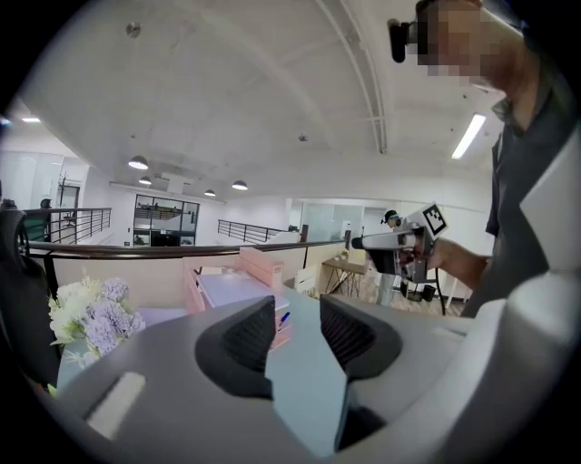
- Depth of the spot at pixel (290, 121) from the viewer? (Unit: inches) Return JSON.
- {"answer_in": 109.0}
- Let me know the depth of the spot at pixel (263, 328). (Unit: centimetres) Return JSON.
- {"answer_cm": 8.8}
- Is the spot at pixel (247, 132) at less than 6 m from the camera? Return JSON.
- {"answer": true}
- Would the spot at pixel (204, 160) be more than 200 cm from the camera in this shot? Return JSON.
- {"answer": true}
